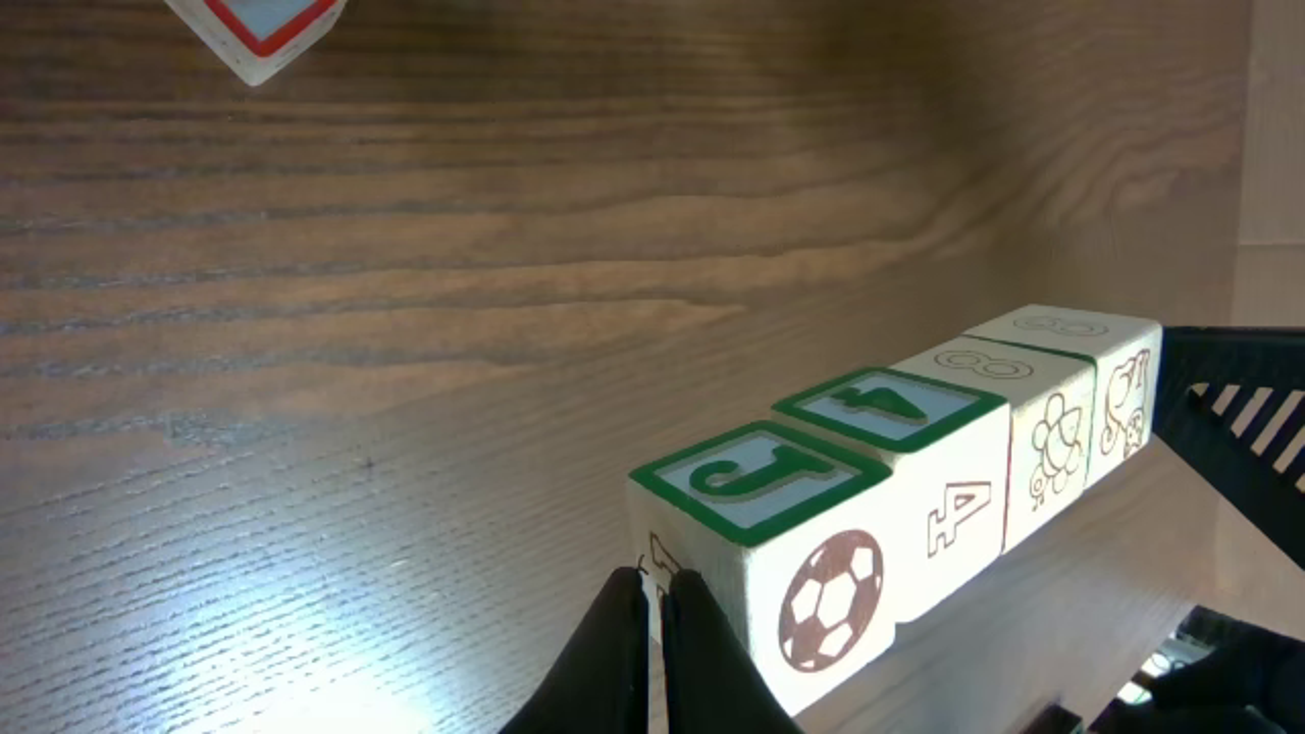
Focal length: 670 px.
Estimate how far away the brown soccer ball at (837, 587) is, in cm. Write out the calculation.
Actual span ≈ 2.1 cm
Edge pixels: (797, 667), (865, 532)
Span in pixels = √((865 − 797)² + (667 − 532)²) = 151 px
Distance = focal length × actual span / span in pixels = 670 × 2.1 / 151 = 9.3 cm
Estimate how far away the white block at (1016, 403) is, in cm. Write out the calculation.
Actual span ≈ 3.7 cm
Edge pixels: (980, 341), (1074, 501)
Span in pixels = √((1074 − 980)² + (501 − 341)²) = 186 px
Distance = focal length × actual span / span in pixels = 670 × 3.7 / 186 = 13.3 cm
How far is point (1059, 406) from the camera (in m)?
0.125
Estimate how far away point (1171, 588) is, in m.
0.662
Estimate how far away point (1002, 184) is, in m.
0.394
